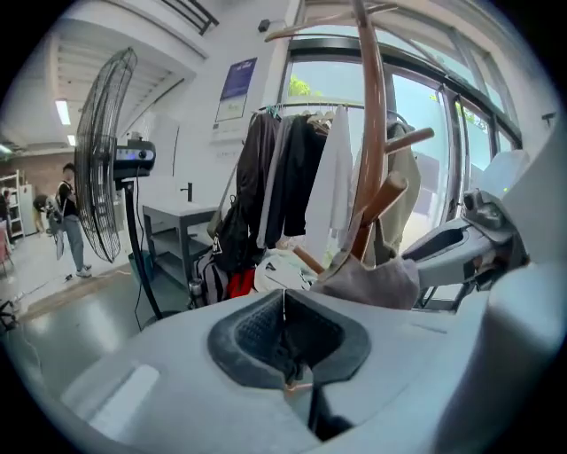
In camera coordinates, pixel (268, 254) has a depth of 101 cm.
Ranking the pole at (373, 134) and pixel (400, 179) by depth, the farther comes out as the pole at (373, 134).
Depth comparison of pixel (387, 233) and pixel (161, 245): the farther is pixel (161, 245).
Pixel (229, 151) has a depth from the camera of 94 cm.
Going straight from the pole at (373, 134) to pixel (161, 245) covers 138 cm.
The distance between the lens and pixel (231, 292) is 85 cm.
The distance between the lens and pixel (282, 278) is 80 cm.
